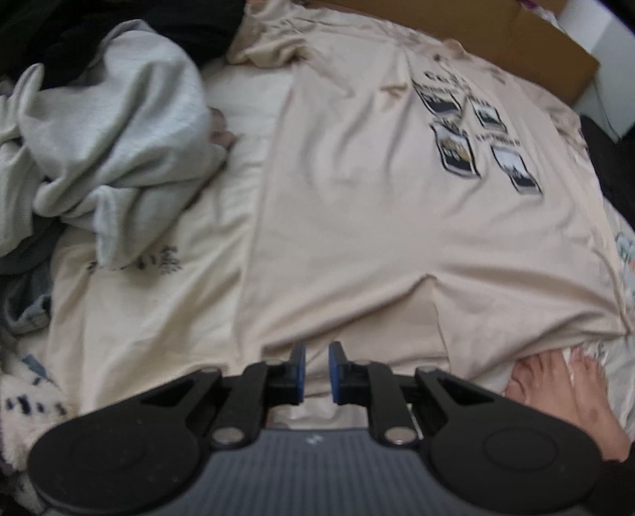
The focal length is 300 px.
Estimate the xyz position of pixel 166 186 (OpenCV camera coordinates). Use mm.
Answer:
(-125, -73, 210)

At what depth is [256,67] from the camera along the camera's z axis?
0.328m

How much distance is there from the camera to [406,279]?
22.2 cm

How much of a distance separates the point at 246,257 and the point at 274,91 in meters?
0.226

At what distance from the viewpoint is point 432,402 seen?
7.0 cm

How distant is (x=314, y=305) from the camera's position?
0.212 meters

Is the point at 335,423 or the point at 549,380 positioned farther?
the point at 549,380

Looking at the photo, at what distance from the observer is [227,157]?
0.257 metres

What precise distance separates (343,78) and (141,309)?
35.4 cm

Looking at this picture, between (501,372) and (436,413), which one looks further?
(501,372)

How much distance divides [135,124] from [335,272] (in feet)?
0.693

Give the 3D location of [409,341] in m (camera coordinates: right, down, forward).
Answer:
(0.070, 0.050, 0.209)

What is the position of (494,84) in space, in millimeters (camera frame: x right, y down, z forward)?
(333, -360, 387)

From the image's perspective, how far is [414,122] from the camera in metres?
0.297

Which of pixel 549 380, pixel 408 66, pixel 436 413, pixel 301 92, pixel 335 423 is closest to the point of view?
pixel 436 413

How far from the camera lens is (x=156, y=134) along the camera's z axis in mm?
190

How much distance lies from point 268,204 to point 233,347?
4.72 inches

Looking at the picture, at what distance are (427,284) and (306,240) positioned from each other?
0.104m

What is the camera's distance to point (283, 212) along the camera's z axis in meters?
0.238

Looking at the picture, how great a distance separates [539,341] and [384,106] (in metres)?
0.309

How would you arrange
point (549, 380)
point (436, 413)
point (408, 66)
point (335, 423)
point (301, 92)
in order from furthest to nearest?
point (408, 66)
point (301, 92)
point (549, 380)
point (335, 423)
point (436, 413)

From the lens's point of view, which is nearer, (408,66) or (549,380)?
(549,380)

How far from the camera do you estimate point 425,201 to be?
9.97 inches
